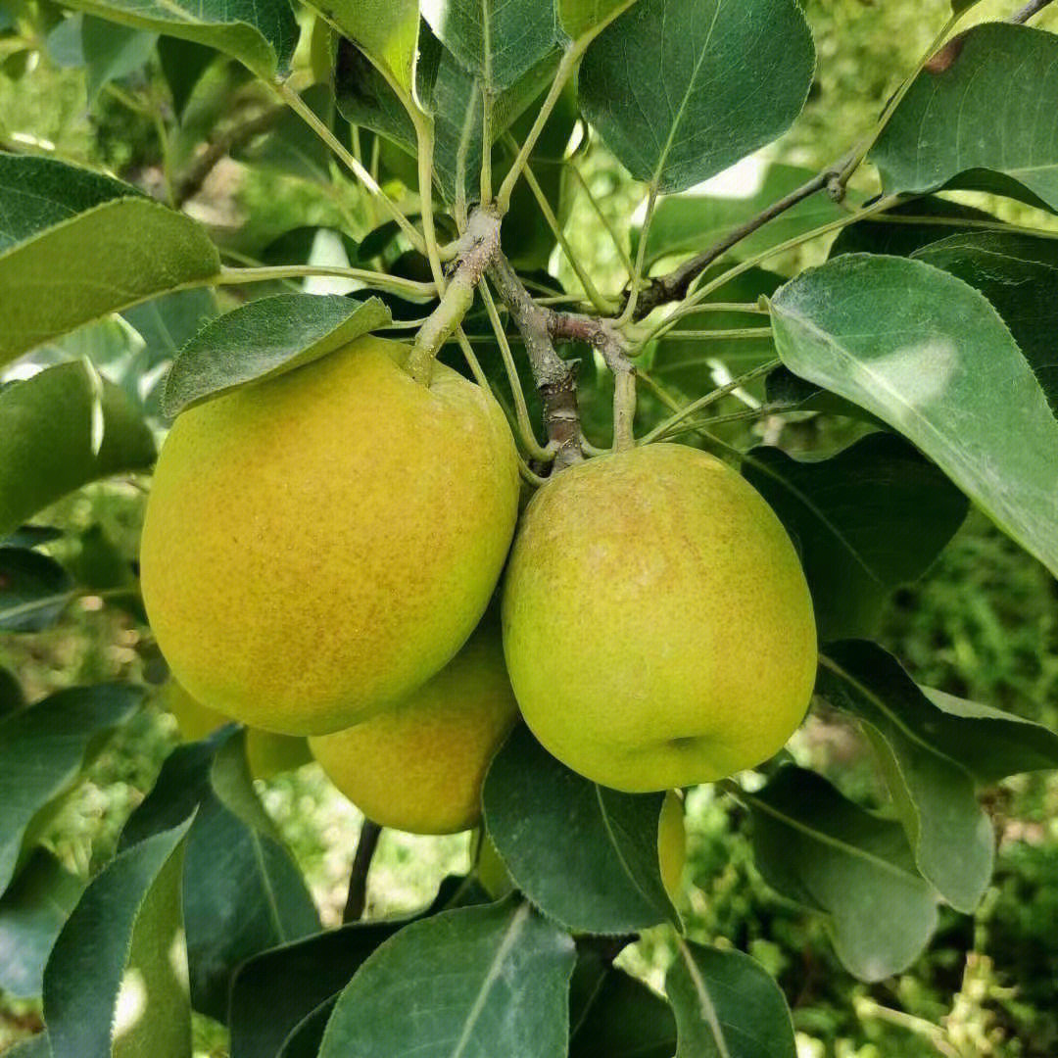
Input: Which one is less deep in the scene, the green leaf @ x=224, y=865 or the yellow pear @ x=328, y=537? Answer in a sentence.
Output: That would be the yellow pear.
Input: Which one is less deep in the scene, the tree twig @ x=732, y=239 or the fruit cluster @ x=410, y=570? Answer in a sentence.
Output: That would be the fruit cluster.
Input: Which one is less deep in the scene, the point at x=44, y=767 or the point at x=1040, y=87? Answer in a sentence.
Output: That would be the point at x=1040, y=87.
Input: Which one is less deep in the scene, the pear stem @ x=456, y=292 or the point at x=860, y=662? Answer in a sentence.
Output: That would be the pear stem @ x=456, y=292.
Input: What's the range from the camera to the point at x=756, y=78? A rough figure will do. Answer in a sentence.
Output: The point at x=756, y=78 sits about 40 cm away.
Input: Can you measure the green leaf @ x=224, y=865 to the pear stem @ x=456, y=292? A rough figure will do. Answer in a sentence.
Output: It comes to 20 cm.
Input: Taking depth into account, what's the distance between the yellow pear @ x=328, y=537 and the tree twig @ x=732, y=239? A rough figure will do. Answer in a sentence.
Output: That's roughly 15 cm.
